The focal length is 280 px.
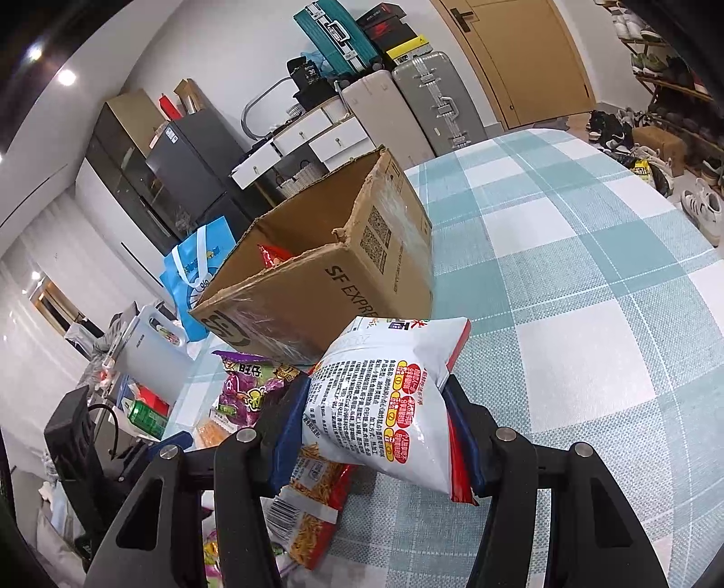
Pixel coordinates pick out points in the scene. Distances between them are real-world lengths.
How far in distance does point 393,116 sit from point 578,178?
173.6 cm

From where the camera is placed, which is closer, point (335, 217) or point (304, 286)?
point (304, 286)

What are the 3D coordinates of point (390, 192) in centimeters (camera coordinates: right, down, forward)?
(1.2, -9.4, 20.2)

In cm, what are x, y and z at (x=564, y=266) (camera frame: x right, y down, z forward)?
(15.1, -3.8, 18.3)

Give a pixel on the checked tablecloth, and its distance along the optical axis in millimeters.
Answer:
(588, 294), 156 millimeters

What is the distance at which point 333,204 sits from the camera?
29.7cm

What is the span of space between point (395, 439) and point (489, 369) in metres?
0.110

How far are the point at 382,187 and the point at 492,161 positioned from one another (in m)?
0.290

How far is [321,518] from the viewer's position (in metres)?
0.128

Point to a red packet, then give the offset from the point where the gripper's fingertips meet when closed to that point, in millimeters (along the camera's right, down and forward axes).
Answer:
[272, 256], offset (-116, -100, 161)

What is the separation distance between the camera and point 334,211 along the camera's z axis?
30.5cm

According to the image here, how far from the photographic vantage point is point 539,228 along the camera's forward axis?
0.223 meters

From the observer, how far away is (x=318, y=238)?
341 millimetres

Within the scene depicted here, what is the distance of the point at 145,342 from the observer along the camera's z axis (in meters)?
0.529

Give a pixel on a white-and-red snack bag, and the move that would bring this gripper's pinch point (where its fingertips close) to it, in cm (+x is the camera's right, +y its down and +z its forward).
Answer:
(389, 394), offset (0.4, -0.9, -3.8)

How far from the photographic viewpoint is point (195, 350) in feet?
2.306

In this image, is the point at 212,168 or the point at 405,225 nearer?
the point at 405,225

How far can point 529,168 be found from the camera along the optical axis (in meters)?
0.302

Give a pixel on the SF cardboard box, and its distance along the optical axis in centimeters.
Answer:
[326,281], 15.4 centimeters

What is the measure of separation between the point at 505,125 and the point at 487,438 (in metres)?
2.854

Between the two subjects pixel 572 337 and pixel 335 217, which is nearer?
pixel 572 337
